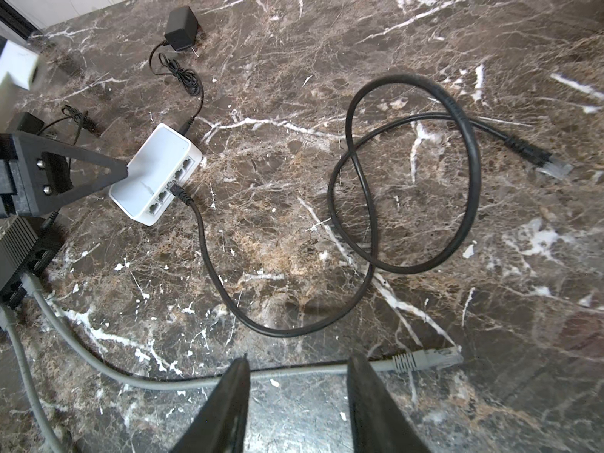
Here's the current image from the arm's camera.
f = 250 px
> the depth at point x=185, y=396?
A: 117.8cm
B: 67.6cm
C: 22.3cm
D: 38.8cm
C
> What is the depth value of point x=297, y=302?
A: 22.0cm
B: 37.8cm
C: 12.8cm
A
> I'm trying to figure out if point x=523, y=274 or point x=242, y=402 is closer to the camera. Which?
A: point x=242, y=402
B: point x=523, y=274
A
